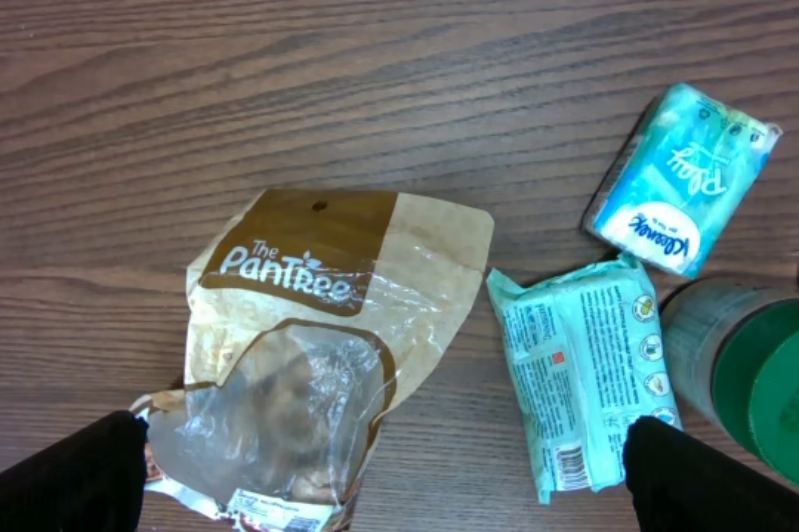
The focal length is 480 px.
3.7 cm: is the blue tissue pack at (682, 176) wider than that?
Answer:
Yes
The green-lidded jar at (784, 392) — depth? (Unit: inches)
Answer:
Around 6 in
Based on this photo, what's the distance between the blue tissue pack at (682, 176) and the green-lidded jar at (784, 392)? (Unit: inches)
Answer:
Around 4 in
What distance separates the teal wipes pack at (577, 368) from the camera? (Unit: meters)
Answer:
Around 0.23 m
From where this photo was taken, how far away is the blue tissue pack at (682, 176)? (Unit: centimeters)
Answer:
Around 21 cm
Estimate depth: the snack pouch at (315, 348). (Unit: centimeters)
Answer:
Around 22 cm
